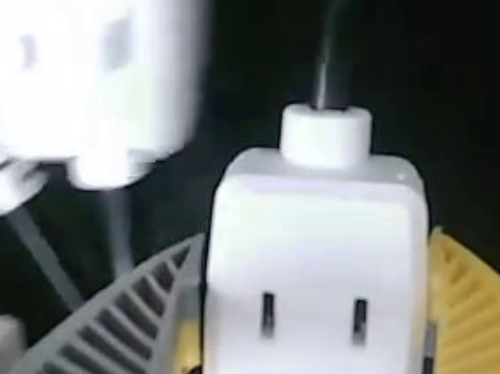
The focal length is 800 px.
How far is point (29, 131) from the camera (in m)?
0.12
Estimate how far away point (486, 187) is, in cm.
13.6
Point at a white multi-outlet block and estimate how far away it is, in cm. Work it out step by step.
Location: (315, 316)
Endpoints: (205, 307), (424, 318)
Size in the image = sqrt((424 - 205)^2 + (318 - 307)^2) = 219 px
Actual size: about 2.9 cm
Depth = focal length * actual size / size in the image = 800 * 2.9 / 219 = 10.6 cm
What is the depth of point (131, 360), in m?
0.10
